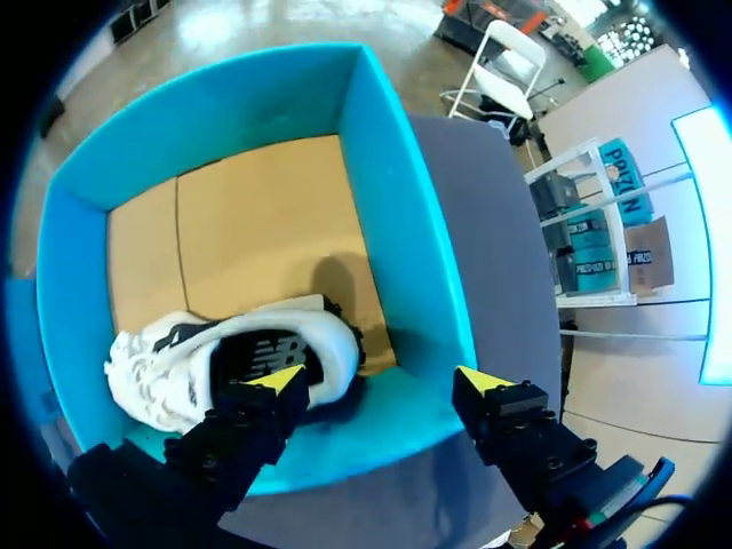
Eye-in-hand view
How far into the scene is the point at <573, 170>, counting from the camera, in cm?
Depth: 105.4 cm.
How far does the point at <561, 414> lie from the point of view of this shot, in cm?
129.1 cm, roughly.
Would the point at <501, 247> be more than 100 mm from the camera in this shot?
yes
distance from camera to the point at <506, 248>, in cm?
Roughly 31.9 cm.
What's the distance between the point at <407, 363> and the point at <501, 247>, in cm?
It comes to 21.6 cm.
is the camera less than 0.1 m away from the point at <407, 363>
no
